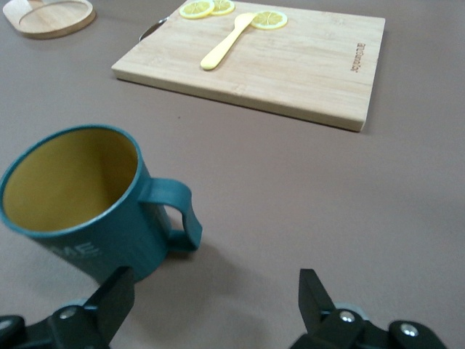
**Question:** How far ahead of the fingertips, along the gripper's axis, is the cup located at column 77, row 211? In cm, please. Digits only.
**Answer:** 6

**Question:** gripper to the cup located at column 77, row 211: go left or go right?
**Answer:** left

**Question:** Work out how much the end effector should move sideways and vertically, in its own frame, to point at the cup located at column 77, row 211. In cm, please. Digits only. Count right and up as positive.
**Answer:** -11, 3

